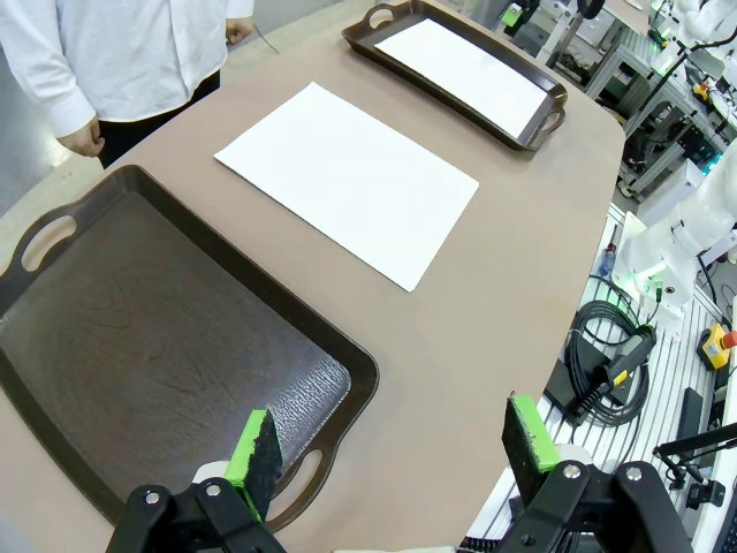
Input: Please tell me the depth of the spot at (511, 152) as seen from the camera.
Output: ~24.5 inches.
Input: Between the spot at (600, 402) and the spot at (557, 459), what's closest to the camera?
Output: The spot at (557, 459).
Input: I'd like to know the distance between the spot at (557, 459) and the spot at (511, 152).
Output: ~24.2 inches.
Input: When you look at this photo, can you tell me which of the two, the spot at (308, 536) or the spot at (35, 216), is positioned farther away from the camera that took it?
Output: The spot at (35, 216).
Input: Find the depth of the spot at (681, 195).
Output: ~59.5 inches.
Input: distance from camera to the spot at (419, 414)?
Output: ~16.3 inches.
